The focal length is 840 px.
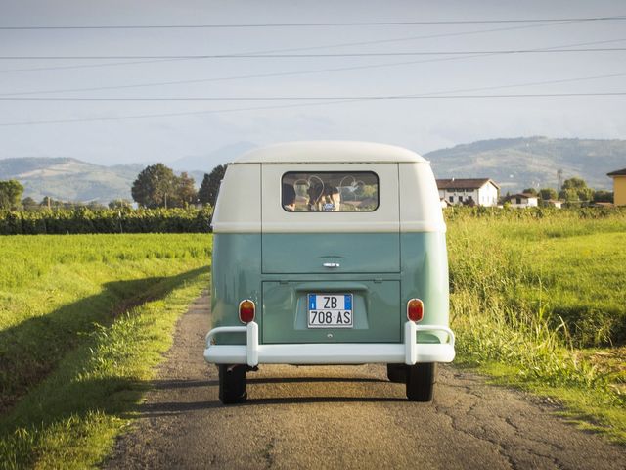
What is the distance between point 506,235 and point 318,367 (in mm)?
16786

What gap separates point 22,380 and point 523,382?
8.72 m

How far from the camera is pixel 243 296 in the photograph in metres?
7.16

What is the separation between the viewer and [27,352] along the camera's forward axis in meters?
15.8

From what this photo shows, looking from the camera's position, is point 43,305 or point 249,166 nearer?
point 249,166

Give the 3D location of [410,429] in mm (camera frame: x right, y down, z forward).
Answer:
(783, 1563, 6730)

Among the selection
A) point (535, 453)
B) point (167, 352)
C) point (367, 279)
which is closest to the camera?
point (535, 453)

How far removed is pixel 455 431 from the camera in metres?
6.70

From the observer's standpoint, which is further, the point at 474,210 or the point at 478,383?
the point at 474,210

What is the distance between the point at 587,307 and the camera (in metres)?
16.3

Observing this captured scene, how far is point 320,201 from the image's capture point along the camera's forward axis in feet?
24.5

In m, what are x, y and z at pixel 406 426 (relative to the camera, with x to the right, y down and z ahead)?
(0.76, 1.56, 6.83)

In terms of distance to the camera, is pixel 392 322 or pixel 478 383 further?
pixel 478 383

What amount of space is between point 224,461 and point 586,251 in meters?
20.6

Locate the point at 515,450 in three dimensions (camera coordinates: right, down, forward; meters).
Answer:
(1.48, 1.58, 6.12)

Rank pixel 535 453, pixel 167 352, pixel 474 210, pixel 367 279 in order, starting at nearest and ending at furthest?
pixel 535 453 → pixel 367 279 → pixel 167 352 → pixel 474 210

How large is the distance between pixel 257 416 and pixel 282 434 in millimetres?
720

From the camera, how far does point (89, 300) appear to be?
75.4 ft

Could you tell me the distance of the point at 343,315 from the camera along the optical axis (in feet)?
23.6

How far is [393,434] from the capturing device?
21.5 ft

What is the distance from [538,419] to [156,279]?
25716 millimetres

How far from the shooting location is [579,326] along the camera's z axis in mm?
15656

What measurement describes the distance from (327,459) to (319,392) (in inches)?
104
